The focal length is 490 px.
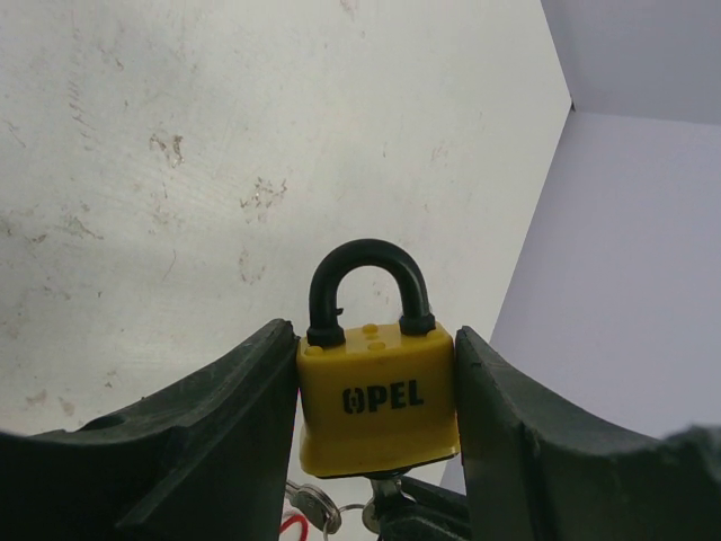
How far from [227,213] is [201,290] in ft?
0.156

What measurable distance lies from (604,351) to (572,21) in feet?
1.488

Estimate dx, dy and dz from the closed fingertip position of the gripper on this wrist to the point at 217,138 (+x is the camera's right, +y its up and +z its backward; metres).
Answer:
(-0.083, 0.092, -0.125)

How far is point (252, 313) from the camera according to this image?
330 millimetres

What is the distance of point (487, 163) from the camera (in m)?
0.560

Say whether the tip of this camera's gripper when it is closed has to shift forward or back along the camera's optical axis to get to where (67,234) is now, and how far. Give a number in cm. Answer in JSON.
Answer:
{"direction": "forward", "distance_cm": 7.8}

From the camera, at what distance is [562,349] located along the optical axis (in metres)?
0.723

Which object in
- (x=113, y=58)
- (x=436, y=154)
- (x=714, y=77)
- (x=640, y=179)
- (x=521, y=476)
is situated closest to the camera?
(x=521, y=476)

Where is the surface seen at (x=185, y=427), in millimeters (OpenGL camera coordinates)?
(-25, -22, -70)

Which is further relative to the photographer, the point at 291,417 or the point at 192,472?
the point at 291,417

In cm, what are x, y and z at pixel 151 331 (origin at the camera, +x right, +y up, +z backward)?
(-11.4, -3.4, -27.4)

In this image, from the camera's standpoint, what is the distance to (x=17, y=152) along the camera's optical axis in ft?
0.671

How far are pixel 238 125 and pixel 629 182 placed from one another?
0.664 meters

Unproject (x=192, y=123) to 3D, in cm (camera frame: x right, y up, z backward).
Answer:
(-8.7, 7.7, -26.0)

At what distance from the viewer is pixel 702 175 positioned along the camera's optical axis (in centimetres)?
68.0

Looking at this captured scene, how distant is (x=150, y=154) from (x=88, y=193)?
3.5 cm

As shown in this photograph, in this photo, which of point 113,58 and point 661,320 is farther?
point 661,320

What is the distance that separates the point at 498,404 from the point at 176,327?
241 millimetres

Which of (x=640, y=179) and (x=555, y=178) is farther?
(x=555, y=178)

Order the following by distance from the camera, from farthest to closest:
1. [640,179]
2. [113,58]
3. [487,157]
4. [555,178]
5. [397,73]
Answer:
1. [555,178]
2. [640,179]
3. [487,157]
4. [397,73]
5. [113,58]

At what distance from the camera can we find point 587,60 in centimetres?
66.8

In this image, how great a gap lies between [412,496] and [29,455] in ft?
0.460

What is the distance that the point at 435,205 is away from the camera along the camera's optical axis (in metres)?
0.489

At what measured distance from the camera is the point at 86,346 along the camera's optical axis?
248mm

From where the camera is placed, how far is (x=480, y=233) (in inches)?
23.52

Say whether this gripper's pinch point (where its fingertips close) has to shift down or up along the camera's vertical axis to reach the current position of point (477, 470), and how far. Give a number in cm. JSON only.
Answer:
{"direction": "down", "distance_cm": 2.0}

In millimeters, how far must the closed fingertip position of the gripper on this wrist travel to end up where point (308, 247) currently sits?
214
